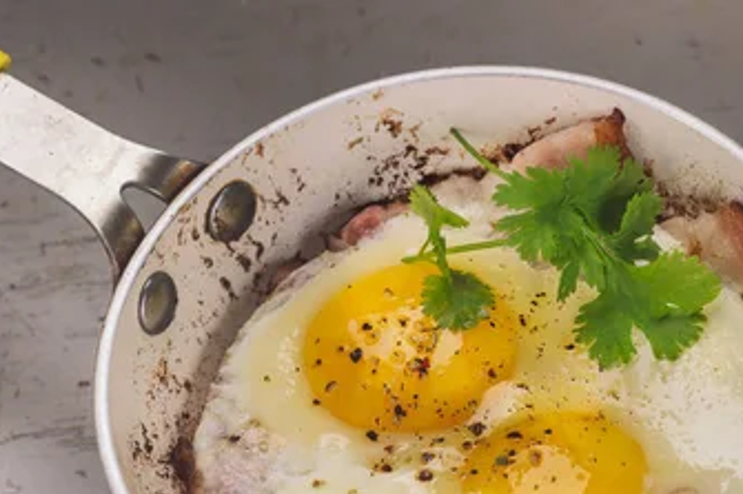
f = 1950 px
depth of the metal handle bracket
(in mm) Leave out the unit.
405
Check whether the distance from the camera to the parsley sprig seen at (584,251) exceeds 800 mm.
no
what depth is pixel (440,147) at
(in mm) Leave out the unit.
449
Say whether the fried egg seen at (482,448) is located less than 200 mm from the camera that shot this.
no
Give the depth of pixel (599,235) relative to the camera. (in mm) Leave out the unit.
412
